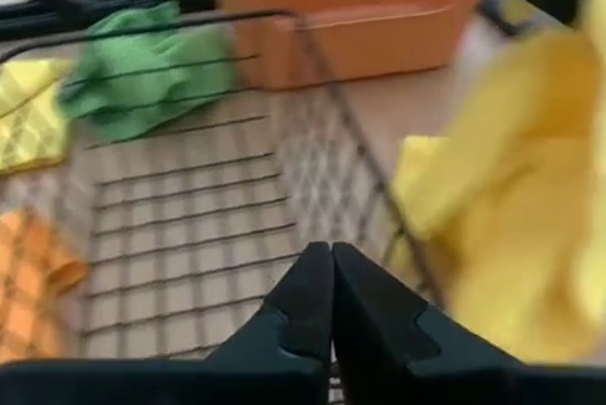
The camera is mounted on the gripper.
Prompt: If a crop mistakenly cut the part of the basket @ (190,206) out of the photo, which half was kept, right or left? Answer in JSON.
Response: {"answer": "right"}

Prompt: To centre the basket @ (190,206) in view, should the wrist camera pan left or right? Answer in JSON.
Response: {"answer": "left"}

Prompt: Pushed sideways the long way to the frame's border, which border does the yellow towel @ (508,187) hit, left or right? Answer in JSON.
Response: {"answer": "left"}

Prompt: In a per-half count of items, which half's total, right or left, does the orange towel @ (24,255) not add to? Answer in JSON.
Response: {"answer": "right"}

